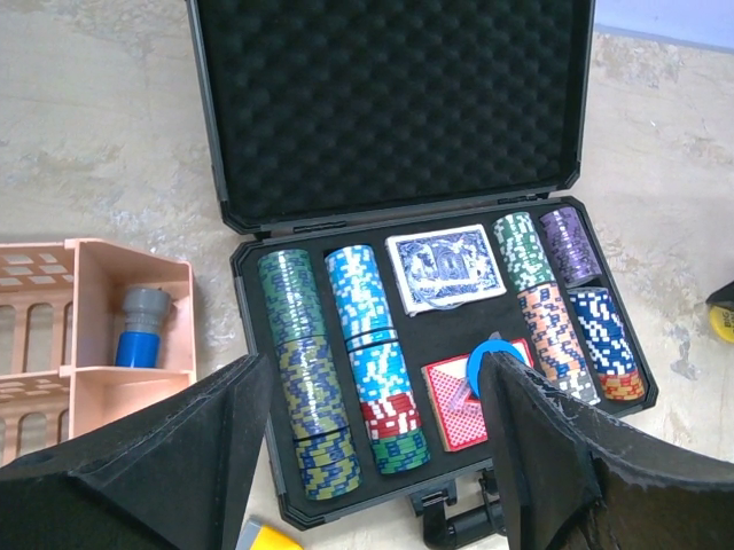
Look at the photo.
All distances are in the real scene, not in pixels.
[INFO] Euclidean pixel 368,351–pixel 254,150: 17.5 cm.
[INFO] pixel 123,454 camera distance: 7.7 cm.
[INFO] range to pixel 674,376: 48.6 cm.
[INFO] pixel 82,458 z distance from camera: 7.4 cm.
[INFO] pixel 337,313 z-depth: 37.9 cm.
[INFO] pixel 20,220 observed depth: 40.0 cm.
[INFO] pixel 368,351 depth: 35.9 cm.
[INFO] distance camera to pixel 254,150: 38.2 cm.
